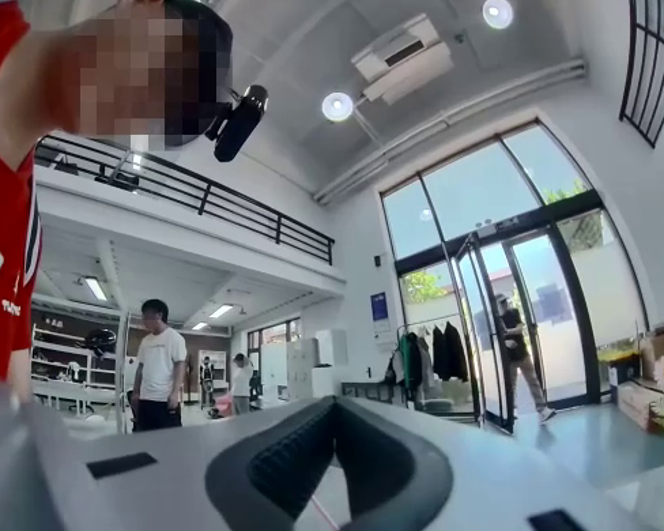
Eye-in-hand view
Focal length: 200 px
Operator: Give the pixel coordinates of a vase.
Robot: I can't see the vase here.
Operator: Tell me how far into the scene the surface at (479, 399) sits, measured from the camera.
Robot: 206 cm
Operator: The person at pixel (158, 362) is how far from the camera?
Robot: 157 cm
